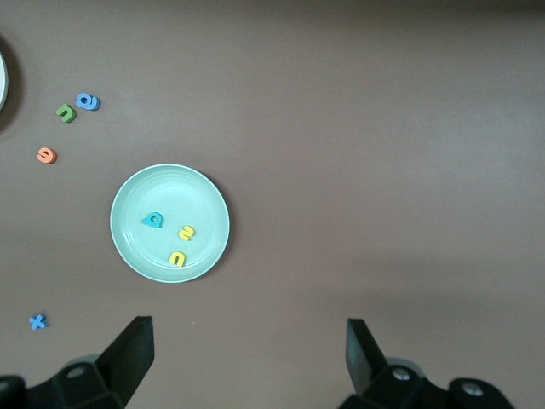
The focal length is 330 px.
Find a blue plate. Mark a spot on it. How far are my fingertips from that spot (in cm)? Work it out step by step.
Where the fingertips would meet: at (252, 325), depth: about 16.4 cm
Blue plate: at (176, 192), depth: about 55.7 cm
Forward = object depth - fingertip depth = 55.7 - 16.4 = 39.3 cm
Right of the fingertips: about -15.5 cm
Down from the fingertips: about -8.3 cm
Total distance = sqrt(forward^2 + right^2 + down^2) = sqrt(39.3^2 + (-15.5)^2 + (-8.3)^2) = 43.1 cm
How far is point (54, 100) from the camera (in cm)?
55.1
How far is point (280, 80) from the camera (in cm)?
53.9
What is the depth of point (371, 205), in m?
0.556
